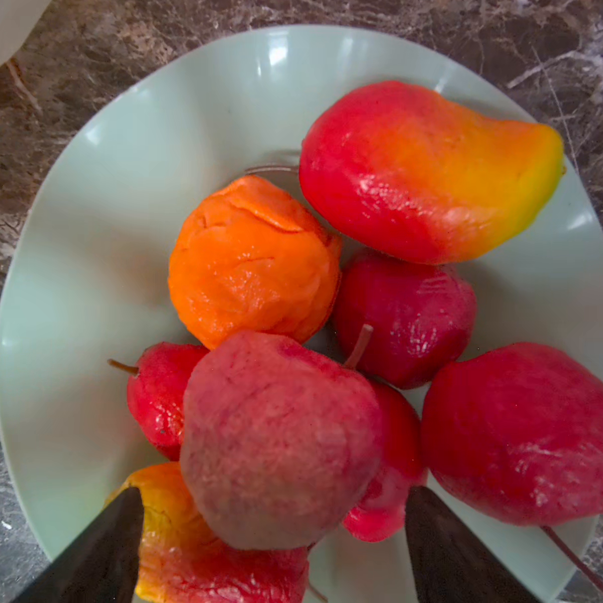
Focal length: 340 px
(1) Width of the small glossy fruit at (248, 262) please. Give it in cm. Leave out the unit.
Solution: 6.6
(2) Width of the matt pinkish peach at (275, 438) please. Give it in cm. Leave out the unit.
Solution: 5.7
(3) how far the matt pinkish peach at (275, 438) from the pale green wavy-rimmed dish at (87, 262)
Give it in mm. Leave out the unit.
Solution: 101
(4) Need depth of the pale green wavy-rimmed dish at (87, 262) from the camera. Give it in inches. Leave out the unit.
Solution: 5.3
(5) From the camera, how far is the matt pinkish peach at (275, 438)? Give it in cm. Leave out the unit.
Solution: 8.6
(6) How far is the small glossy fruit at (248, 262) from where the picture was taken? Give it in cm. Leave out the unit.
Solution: 11.9
